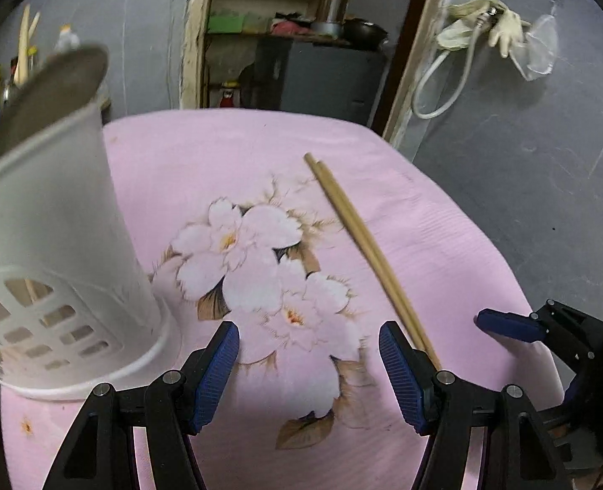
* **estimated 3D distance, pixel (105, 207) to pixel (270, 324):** 11 cm
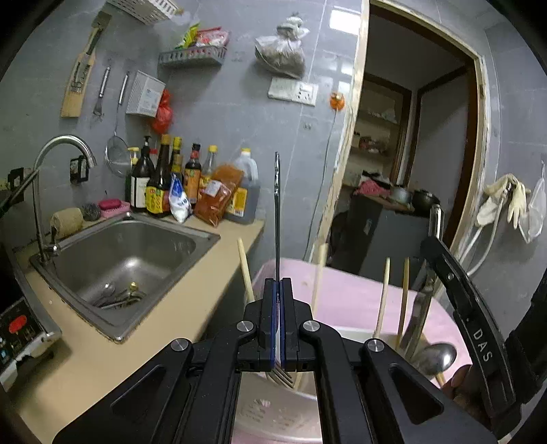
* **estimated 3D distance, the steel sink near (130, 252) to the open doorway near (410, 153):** 215 cm
